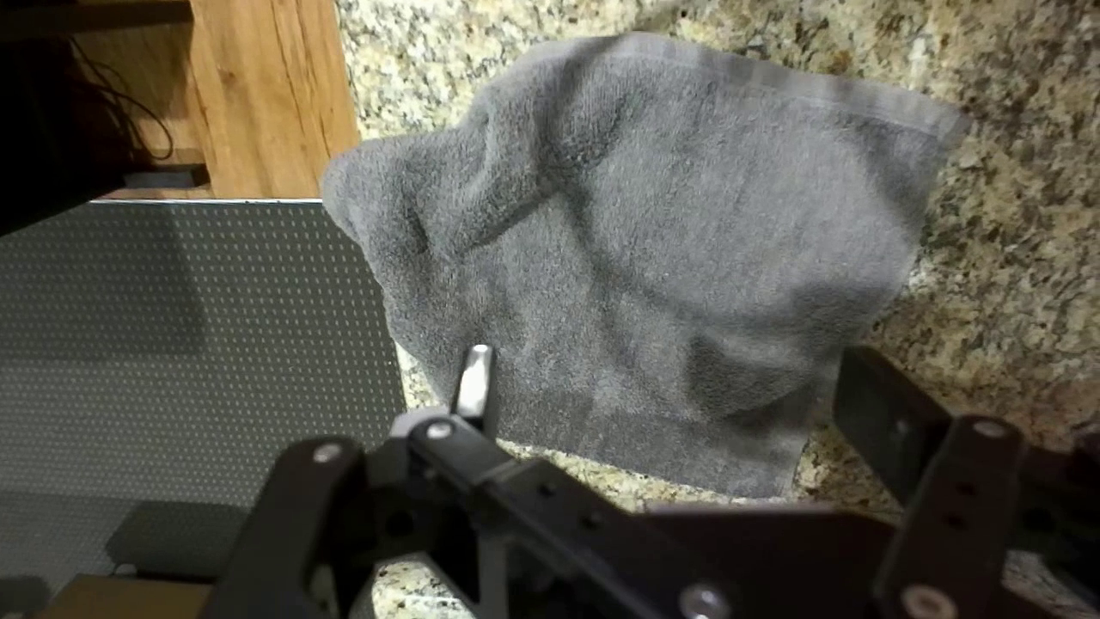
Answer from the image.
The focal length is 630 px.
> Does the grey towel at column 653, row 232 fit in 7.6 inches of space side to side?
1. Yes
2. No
2
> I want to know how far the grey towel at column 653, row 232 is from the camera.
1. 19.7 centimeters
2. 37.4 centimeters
2
